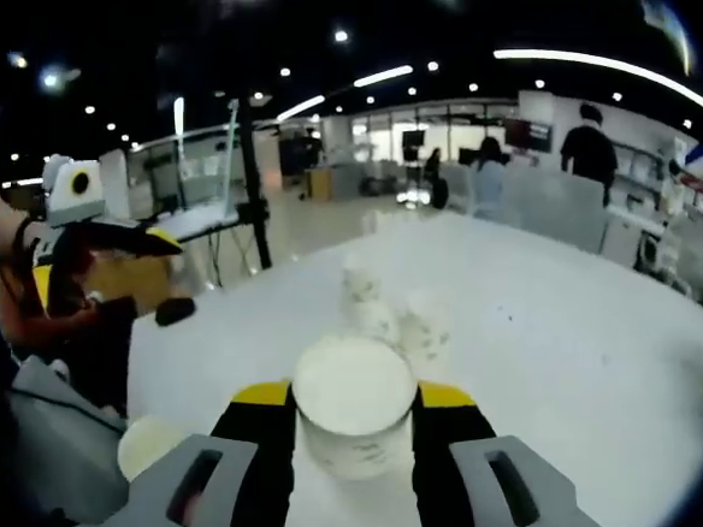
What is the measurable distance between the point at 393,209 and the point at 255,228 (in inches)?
146.48

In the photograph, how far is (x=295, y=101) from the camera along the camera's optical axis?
462.6 cm

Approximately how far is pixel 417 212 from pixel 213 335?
392.1 centimetres

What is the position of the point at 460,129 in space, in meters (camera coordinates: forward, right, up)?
(4.238, 2.146, 2.668)

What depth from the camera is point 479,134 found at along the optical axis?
13.414 ft

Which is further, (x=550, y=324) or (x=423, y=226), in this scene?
(x=423, y=226)

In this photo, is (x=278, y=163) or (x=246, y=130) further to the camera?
(x=278, y=163)

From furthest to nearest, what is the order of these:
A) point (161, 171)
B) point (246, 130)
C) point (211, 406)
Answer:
point (161, 171), point (246, 130), point (211, 406)

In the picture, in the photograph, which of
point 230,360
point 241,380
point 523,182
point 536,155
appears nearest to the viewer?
point 241,380

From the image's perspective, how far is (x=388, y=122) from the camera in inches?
184.37

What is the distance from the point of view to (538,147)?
1973mm

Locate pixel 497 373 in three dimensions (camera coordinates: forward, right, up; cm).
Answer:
(27.6, 19.3, -14.4)

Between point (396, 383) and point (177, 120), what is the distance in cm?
595.8

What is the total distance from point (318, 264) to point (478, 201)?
5.826 ft

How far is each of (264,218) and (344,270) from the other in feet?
1.329

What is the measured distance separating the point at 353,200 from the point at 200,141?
3.644 metres

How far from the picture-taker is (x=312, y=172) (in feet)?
15.581

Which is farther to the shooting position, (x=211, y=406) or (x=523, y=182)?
(x=523, y=182)

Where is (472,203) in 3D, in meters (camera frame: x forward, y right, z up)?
(1.935, 1.009, 0.503)

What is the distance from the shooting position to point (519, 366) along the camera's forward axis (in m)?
0.277

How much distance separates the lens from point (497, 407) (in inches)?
8.99

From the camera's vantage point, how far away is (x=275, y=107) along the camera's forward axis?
4675mm

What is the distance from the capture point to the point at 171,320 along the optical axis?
1.354 feet
